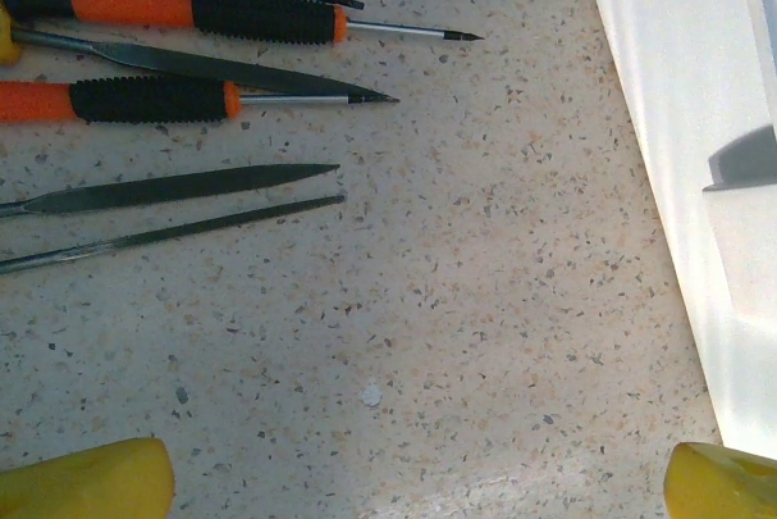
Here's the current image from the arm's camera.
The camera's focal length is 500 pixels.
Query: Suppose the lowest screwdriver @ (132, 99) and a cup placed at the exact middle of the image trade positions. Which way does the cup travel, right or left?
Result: Left.
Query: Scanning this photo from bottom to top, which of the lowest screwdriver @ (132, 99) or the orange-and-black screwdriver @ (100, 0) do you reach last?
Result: The orange-and-black screwdriver.
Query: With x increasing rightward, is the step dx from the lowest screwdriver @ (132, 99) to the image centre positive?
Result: Yes.
